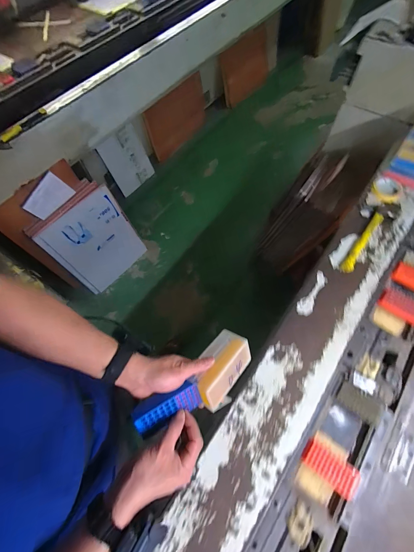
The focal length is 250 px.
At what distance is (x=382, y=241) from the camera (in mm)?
763

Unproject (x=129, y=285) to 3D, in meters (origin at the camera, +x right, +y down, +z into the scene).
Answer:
(-0.526, 0.065, 1.707)

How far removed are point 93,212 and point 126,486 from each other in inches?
53.86

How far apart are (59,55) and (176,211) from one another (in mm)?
1183

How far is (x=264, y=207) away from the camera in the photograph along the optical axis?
1856 millimetres

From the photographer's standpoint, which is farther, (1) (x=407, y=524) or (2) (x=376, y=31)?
(2) (x=376, y=31)

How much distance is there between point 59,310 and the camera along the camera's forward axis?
376 millimetres

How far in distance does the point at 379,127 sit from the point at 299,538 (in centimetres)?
140.4

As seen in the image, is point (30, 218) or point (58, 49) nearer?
point (30, 218)

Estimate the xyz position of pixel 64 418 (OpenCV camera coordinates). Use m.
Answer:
(-0.203, 0.203, 0.356)

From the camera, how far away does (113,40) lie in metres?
1.685

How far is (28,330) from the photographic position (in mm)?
355

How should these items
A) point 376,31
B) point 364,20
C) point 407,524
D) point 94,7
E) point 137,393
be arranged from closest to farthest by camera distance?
point 137,393 < point 407,524 < point 376,31 < point 364,20 < point 94,7

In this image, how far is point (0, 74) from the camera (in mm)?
1445

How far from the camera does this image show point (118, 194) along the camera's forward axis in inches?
79.87

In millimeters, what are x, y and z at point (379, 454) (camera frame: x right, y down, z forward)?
(400, 413, 580)

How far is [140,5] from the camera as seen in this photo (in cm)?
173.0

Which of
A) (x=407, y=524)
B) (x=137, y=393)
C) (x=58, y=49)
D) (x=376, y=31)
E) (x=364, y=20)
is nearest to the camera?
(x=137, y=393)

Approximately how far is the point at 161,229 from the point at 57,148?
0.840 m

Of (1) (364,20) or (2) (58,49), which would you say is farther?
(2) (58,49)

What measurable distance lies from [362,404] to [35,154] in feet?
5.164

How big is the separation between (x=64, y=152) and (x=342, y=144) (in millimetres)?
1377

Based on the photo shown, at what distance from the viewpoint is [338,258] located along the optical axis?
2.441 feet
